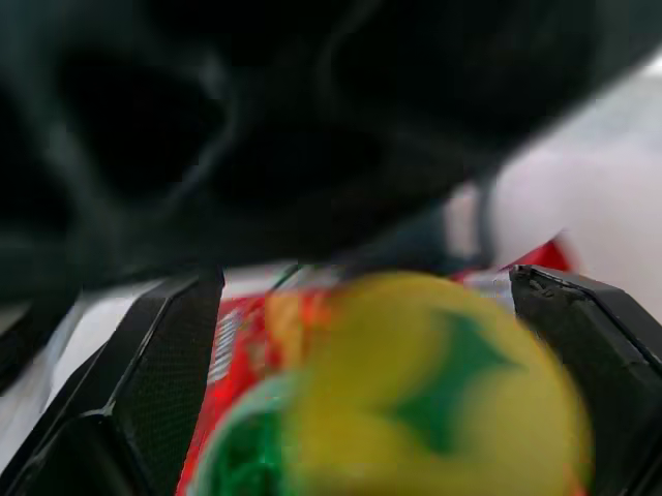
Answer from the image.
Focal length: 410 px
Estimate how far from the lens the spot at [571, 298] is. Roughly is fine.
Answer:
Depth: 8 cm.
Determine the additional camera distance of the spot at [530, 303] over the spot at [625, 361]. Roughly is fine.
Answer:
About 3 cm further away.
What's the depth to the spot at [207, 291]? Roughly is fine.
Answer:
The spot at [207, 291] sits about 9 cm away.
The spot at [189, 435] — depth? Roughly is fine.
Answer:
8 cm, roughly.
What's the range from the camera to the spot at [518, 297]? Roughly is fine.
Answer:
About 9 cm.
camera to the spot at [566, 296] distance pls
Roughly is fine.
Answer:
Estimated at 8 cm.
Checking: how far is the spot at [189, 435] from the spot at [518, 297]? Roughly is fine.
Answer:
Around 8 cm, point to point.
